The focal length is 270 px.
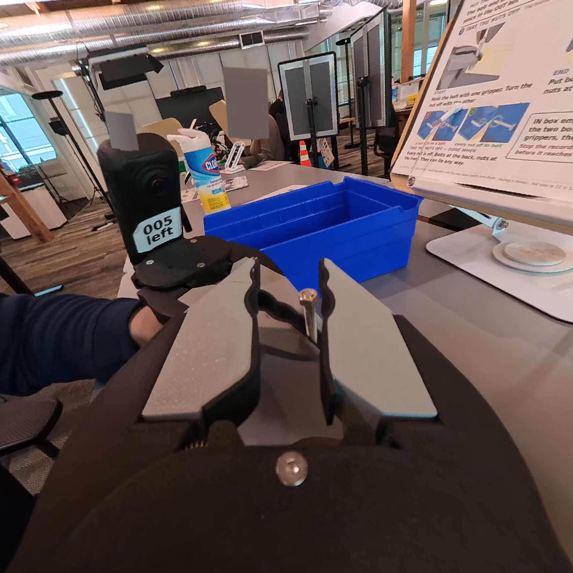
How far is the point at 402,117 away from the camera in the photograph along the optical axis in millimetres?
2675

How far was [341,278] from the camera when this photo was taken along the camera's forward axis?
11.5cm

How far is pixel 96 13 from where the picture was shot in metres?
4.192

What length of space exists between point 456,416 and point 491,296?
0.320 metres

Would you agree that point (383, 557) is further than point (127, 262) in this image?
No

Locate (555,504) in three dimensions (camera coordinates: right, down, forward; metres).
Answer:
(0.161, 0.130, 0.158)

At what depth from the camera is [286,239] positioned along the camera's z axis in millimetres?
516

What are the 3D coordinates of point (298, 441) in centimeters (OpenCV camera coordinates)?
(1.0, 12.7, 22.0)

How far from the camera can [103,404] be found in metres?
0.065

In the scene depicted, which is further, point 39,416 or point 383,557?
point 39,416

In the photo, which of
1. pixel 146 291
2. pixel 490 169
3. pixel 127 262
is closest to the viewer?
pixel 146 291

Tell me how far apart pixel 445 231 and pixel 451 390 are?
0.474 meters

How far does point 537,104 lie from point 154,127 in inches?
72.54

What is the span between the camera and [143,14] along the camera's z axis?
14.398 ft

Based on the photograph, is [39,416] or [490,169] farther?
[39,416]

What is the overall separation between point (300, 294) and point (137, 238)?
13.7 centimetres

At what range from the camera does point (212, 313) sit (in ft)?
0.311

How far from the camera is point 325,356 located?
3.05 inches

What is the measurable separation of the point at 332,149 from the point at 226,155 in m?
3.017

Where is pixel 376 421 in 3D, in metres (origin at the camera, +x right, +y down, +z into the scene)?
(0.021, 0.032, 0.063)

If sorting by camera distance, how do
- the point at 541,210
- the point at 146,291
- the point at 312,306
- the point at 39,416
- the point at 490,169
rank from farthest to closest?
the point at 39,416, the point at 490,169, the point at 541,210, the point at 146,291, the point at 312,306

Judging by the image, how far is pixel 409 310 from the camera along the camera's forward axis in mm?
317

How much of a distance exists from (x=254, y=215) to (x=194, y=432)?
0.457 m
